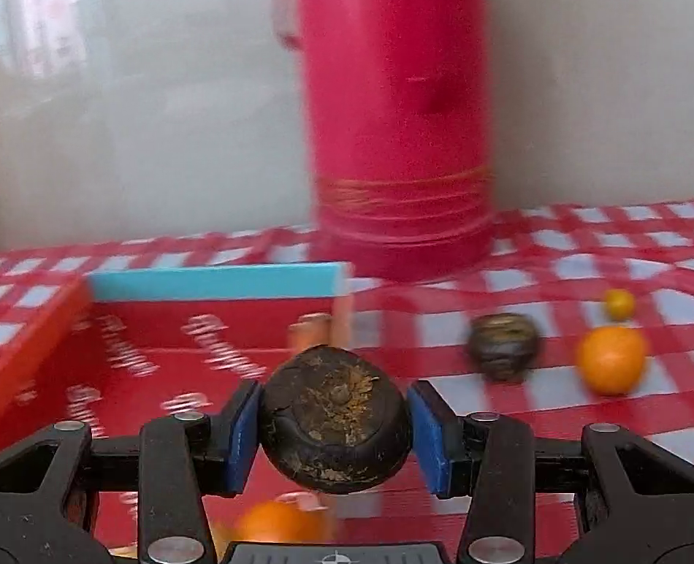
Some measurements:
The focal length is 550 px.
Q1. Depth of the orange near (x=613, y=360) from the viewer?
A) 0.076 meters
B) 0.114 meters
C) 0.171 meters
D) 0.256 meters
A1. D)

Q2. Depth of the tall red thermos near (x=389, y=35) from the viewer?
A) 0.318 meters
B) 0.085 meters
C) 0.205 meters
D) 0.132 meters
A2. A)

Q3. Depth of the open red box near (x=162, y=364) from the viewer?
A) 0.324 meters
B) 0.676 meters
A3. A)

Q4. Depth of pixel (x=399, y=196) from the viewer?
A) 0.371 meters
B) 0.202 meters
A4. A)

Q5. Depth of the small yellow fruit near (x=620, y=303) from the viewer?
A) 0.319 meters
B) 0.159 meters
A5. A)

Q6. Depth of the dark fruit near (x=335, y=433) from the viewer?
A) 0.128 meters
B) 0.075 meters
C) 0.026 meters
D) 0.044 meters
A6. A)

